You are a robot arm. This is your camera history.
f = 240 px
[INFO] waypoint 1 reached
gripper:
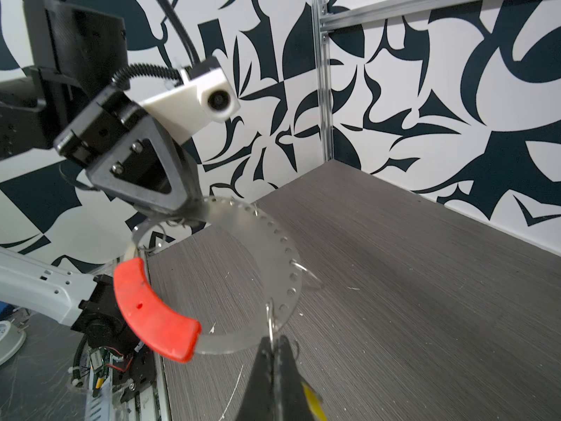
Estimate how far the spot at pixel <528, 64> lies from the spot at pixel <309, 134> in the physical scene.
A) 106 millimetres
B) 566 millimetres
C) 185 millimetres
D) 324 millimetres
B

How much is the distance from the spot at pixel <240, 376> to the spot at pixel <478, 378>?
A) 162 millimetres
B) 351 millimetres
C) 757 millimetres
B

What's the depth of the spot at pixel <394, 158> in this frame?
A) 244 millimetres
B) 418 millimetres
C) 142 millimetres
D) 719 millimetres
D

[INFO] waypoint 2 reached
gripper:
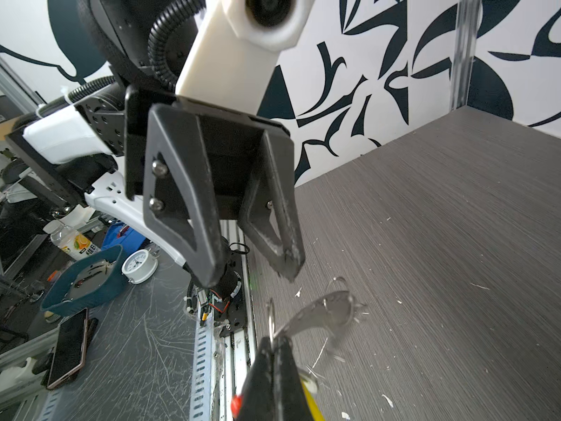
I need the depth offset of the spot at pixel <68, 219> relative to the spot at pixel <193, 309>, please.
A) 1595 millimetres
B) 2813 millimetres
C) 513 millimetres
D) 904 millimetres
C

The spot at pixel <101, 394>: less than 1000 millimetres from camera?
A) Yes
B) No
A

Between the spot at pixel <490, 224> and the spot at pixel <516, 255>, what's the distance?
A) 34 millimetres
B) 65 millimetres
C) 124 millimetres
B

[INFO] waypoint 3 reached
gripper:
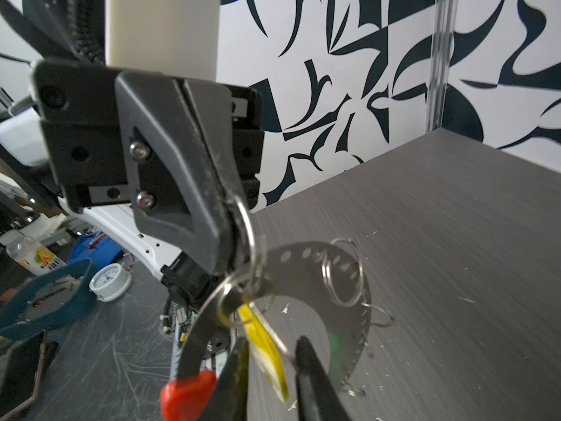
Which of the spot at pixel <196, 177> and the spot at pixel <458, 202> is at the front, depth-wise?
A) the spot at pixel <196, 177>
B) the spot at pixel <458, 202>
A

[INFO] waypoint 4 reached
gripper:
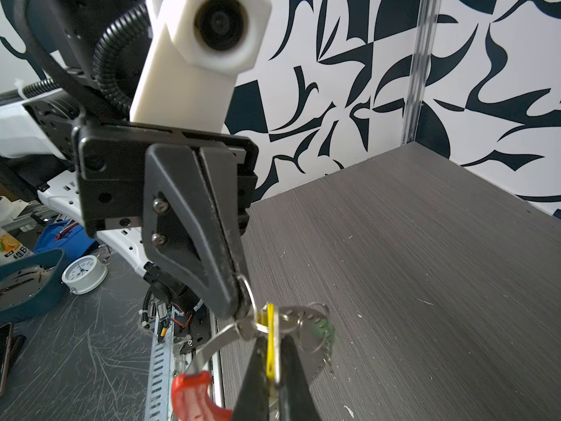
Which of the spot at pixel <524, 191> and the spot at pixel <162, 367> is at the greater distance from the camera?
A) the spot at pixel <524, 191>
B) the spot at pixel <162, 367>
A

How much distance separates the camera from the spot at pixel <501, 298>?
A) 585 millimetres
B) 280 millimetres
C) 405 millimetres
C

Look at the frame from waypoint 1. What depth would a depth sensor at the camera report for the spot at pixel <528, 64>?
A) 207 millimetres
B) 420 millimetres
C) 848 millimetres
B

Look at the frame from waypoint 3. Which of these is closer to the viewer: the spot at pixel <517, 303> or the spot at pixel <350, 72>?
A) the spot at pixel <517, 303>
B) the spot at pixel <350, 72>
A

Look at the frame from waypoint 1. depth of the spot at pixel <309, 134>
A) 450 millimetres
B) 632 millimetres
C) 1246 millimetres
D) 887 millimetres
D

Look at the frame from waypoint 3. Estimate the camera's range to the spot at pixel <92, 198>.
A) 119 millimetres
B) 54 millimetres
A

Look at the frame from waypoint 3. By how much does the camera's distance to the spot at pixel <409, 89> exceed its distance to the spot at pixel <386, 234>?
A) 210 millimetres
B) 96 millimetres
A

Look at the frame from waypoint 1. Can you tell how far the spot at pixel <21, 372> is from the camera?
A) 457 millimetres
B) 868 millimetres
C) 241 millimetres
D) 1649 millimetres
A

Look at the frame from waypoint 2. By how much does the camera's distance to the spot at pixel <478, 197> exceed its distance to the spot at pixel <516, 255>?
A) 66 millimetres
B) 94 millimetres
B

